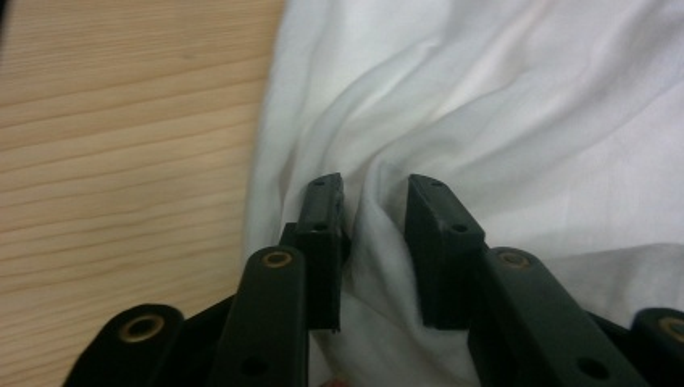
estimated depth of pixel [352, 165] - 12 cm.
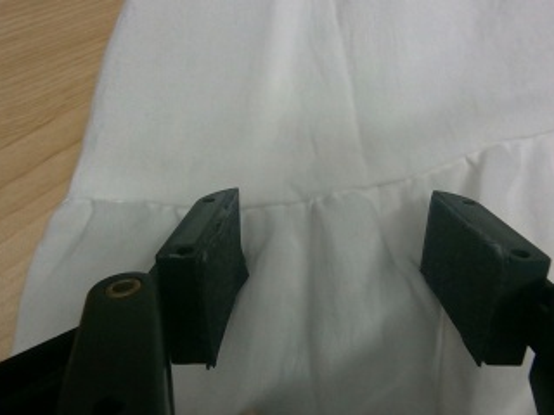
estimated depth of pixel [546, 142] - 12 cm.
